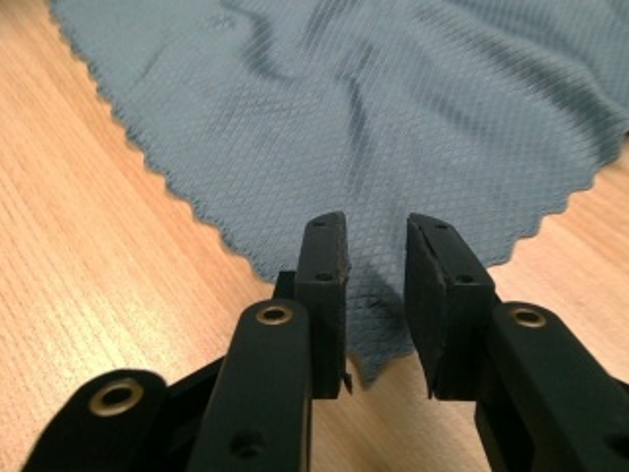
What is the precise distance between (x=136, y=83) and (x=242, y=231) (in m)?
0.079

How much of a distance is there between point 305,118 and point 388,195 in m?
0.042

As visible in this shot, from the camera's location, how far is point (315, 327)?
74mm

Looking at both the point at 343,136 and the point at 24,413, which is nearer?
the point at 24,413

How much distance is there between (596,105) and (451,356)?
0.127 metres

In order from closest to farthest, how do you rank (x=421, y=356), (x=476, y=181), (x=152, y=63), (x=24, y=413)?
(x=421, y=356), (x=24, y=413), (x=476, y=181), (x=152, y=63)

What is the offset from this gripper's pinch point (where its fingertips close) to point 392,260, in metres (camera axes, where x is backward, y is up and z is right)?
(-0.012, -0.001, 0.007)

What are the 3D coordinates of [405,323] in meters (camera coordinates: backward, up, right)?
(-0.114, -0.024, 0.025)

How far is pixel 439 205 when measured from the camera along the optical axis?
13.1 centimetres

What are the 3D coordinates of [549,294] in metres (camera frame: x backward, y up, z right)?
(-0.115, -0.016, 0.066)

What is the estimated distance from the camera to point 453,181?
0.443 feet

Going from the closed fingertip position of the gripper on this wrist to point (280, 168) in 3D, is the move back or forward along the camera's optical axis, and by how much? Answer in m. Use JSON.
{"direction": "forward", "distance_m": 0.030}

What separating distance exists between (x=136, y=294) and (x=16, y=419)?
4.0cm

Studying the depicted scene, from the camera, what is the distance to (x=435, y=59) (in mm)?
162

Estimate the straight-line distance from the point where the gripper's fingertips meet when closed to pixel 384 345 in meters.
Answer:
0.022

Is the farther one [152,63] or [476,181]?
[152,63]

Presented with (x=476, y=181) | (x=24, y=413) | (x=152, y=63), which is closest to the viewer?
(x=24, y=413)

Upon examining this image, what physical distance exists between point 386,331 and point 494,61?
0.115 meters

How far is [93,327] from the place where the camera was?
12.0 centimetres

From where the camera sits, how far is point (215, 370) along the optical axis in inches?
2.69

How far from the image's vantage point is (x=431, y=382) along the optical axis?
0.253 feet

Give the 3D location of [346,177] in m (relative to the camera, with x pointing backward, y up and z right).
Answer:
(-0.138, 0.019, 0.011)

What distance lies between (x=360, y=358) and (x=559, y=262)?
0.065 metres

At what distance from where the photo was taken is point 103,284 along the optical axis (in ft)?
0.412

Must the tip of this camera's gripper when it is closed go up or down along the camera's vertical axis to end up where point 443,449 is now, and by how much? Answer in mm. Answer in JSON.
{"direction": "down", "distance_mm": 44}

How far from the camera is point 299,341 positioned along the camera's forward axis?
0.208 ft
